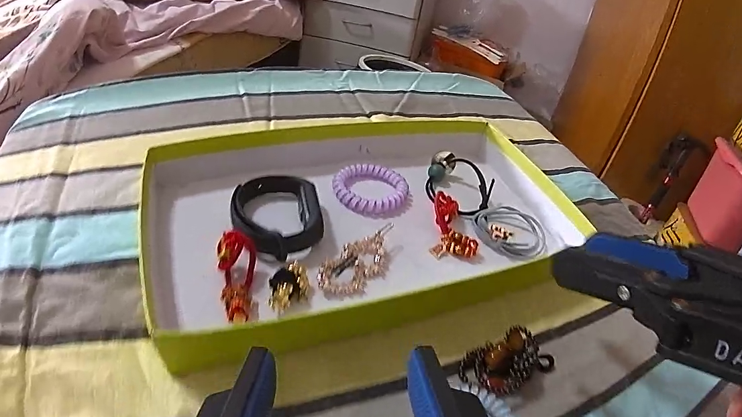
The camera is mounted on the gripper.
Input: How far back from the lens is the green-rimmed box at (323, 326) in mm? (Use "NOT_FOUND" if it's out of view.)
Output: 184 millimeters.
